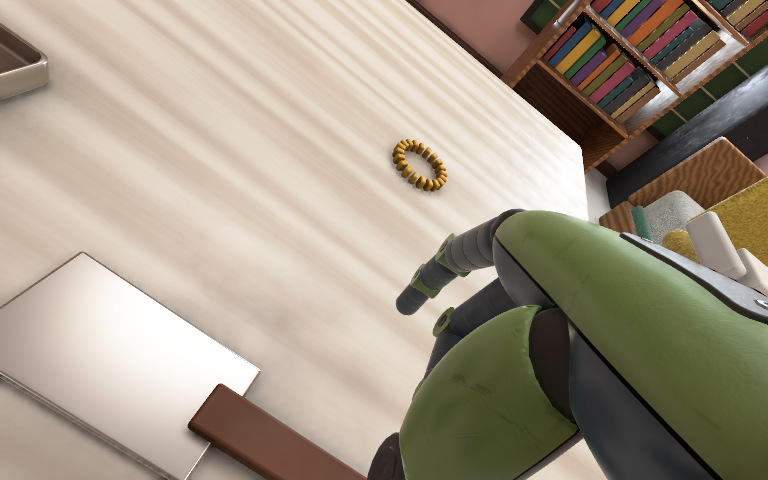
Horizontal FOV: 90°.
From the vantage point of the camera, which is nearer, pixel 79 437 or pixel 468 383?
pixel 468 383

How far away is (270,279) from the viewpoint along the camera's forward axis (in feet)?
0.802

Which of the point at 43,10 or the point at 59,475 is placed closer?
the point at 59,475

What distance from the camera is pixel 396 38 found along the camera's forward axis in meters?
0.559

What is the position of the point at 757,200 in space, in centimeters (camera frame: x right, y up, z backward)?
(129.1, 13.7, -133.7)

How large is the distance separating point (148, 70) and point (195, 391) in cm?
23.8

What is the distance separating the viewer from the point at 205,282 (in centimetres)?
22.2

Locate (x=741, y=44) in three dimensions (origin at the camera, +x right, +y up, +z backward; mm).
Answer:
(1919, 1050, -2076)

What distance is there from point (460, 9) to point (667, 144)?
1805mm

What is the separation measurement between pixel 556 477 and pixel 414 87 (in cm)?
43.9

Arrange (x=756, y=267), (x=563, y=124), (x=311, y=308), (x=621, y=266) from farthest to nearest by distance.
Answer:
(x=563, y=124)
(x=756, y=267)
(x=311, y=308)
(x=621, y=266)

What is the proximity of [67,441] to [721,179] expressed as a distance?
3.011 metres

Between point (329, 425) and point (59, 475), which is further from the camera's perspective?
point (329, 425)

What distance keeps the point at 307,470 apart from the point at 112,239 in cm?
15.8

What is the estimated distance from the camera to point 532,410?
73 millimetres

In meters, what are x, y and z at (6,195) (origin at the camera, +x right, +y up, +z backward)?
(-0.190, 0.022, -0.194)

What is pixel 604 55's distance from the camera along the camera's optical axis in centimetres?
229.7

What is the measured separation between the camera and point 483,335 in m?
0.083

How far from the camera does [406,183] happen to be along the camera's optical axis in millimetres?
376

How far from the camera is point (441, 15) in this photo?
2990 millimetres

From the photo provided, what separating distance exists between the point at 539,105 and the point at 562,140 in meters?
2.670

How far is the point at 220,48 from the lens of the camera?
343 millimetres

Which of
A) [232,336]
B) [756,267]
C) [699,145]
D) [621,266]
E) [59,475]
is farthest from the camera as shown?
[699,145]
